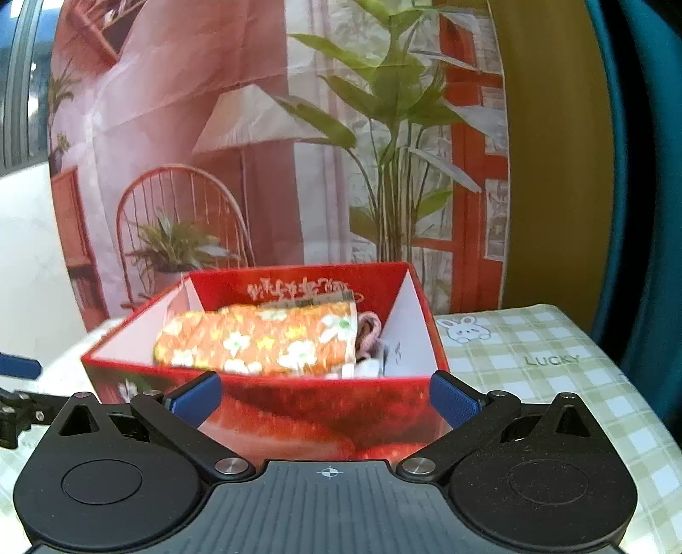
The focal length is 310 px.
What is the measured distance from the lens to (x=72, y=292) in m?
0.92

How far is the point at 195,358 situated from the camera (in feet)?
0.91

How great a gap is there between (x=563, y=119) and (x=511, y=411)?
25.47 inches

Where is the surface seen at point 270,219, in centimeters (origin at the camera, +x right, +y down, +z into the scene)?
(-10.7, -15.7, 62.0)

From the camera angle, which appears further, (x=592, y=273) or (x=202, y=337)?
(x=592, y=273)

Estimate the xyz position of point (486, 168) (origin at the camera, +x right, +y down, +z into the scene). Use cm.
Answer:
(29.4, -23.2, 48.5)

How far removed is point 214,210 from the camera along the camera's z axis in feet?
2.10

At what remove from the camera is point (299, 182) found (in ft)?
1.89

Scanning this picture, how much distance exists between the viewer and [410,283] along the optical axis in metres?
0.35

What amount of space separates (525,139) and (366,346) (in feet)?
1.61

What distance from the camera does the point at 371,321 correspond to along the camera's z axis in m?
0.34

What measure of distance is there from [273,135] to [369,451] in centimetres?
55.8

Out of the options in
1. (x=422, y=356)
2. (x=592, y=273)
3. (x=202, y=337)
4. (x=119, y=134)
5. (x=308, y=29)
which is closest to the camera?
(x=422, y=356)

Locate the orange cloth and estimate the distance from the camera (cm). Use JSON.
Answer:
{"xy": [255, 341], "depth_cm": 30.3}

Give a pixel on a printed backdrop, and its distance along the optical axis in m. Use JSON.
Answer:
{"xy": [255, 170], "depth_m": 0.585}

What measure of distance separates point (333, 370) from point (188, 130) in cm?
60.5

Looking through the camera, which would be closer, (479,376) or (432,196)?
(479,376)

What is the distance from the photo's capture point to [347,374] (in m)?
0.27

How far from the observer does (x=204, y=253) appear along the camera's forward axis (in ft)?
2.25
